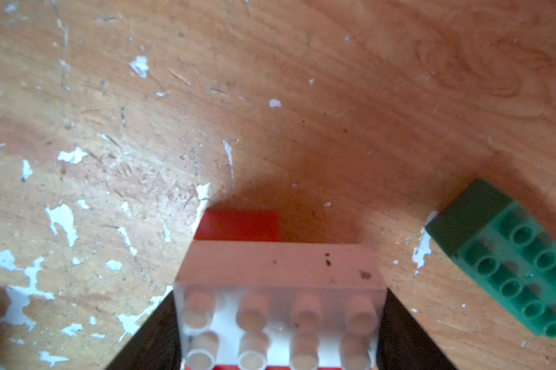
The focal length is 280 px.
With a horizontal ruler's zero at the left edge of the photo, which has the smaller reading, the dark green lego brick seen at <486, 233> or the white lego brick seen at <273, 303>?
a) the white lego brick b) the dark green lego brick
Answer:
a) the white lego brick
With x set to the white lego brick seen at <273, 303>'s center column, would img[:, x:] contain the dark green lego brick seen at <486, 233>'s center?
a) yes b) no
Answer:
a) yes
Measuring in pixels up from the bottom edge of the photo, is the dark green lego brick seen at <486, 233> at a lesser height than the white lego brick seen at <273, 303>?
a) no b) yes
Answer:
a) no
